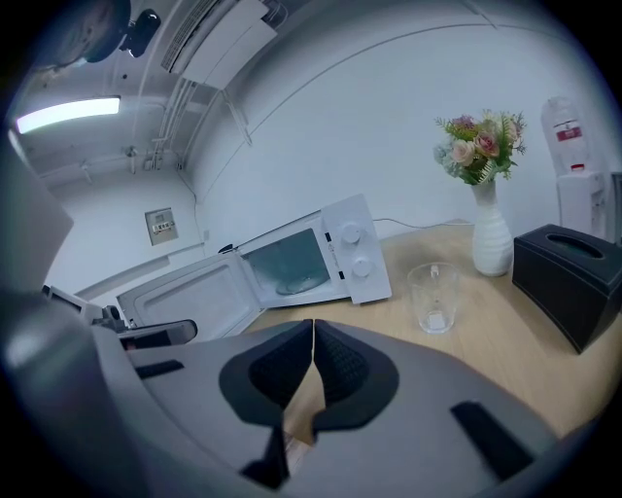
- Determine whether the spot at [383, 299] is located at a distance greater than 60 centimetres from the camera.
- No
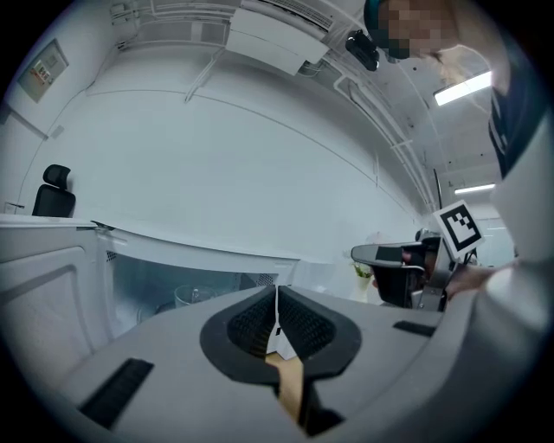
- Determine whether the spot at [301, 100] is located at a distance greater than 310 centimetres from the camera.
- No
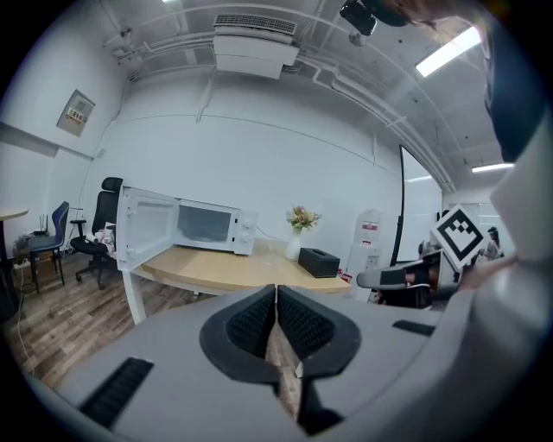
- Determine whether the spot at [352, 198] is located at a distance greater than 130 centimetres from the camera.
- Yes
